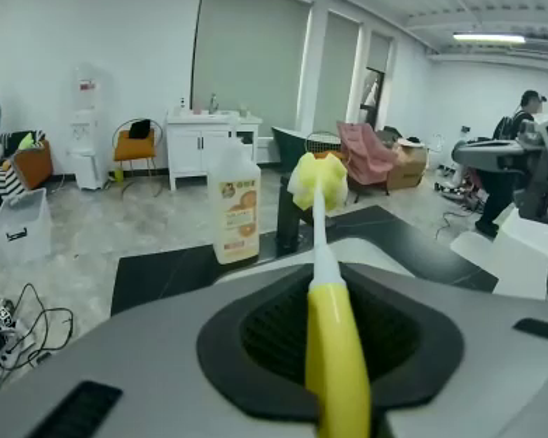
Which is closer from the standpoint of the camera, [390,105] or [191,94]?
[191,94]

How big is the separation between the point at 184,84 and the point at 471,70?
213.08 inches

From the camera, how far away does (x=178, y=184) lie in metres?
2.42

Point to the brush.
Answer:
[334, 350]

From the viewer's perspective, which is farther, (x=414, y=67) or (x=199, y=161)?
(x=414, y=67)

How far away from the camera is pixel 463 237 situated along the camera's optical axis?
5.463 feet

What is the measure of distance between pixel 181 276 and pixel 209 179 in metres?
0.21

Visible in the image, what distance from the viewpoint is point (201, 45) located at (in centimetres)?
198.0

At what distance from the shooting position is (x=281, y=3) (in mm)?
1919

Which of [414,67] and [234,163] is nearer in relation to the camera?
[234,163]

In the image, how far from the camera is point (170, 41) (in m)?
1.78

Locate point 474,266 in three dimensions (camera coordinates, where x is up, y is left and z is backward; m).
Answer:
(-0.170, -0.532, -0.434)

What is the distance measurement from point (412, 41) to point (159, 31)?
453.7 cm

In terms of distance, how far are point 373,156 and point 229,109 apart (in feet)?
6.53

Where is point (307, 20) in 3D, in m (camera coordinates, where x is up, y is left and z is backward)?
(2.827, -0.346, -2.154)

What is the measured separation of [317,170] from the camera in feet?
0.55

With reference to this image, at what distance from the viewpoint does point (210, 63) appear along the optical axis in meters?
2.15

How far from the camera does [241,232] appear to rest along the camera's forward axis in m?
0.45
